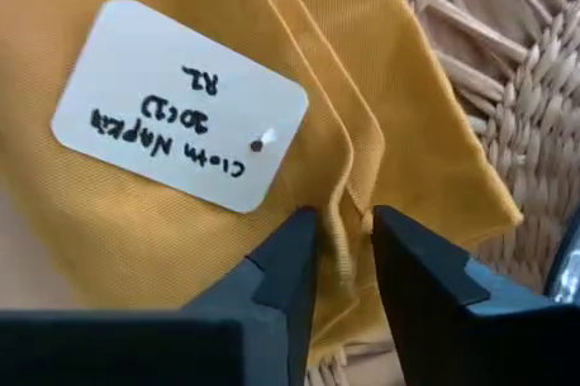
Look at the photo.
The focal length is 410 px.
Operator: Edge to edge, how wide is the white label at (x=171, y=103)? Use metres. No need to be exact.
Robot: 0.04 metres
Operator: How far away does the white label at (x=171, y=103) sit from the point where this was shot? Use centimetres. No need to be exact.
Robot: 11 centimetres
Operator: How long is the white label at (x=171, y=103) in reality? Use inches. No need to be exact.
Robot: 2 inches
